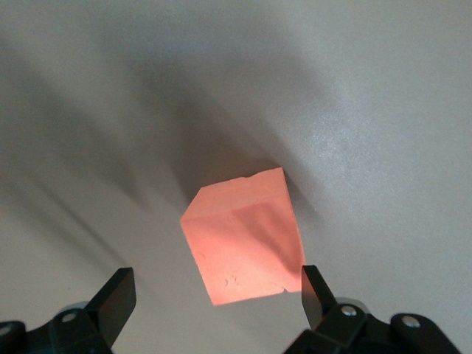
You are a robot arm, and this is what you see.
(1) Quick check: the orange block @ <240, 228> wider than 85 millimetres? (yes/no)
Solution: no
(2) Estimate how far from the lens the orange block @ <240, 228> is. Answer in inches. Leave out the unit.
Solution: 6.3
